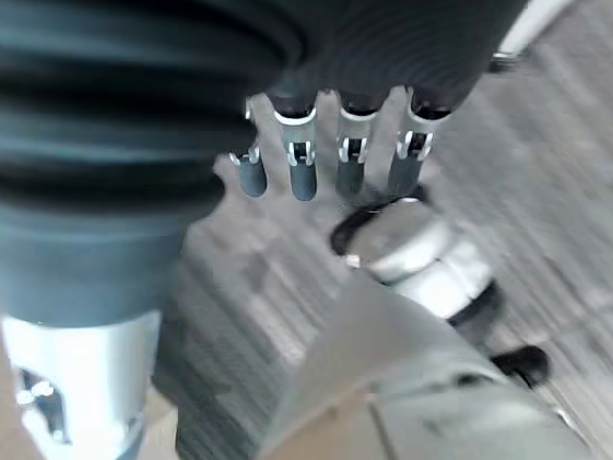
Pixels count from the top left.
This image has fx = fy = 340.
which nearer point (162, 453) or point (195, 284):
Point (162, 453).
distance from camera to point (561, 225):
48.6 centimetres.
depth reading for point (570, 199):
47.6 centimetres.
which farther point (102, 311) or point (540, 366):
Point (540, 366).
